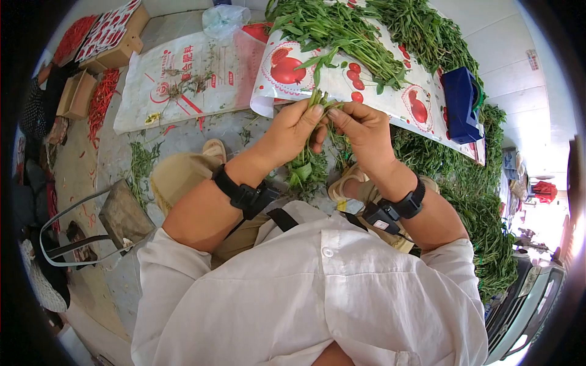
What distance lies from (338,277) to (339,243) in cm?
5.2

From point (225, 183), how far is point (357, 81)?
29.0 centimetres

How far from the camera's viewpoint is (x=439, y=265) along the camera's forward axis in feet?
0.648

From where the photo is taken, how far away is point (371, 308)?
0.470 ft

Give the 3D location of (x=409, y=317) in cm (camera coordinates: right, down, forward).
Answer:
(10.9, 13.1, 12.1)

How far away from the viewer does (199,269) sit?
0.671 feet

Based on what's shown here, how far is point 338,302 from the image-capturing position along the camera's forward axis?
0.158m

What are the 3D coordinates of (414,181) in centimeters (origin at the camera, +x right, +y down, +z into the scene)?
(16.4, -0.1, 22.5)

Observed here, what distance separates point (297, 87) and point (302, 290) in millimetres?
288

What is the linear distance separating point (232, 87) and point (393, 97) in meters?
0.680

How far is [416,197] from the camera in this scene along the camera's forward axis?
225 millimetres

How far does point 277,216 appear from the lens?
15.58 inches

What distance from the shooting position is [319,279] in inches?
7.12

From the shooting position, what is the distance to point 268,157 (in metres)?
0.235

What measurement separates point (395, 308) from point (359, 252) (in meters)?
0.087

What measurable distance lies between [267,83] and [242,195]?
184 mm

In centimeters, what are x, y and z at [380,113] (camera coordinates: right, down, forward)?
(10.8, -8.9, 21.3)

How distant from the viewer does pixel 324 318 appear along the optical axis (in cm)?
14.3
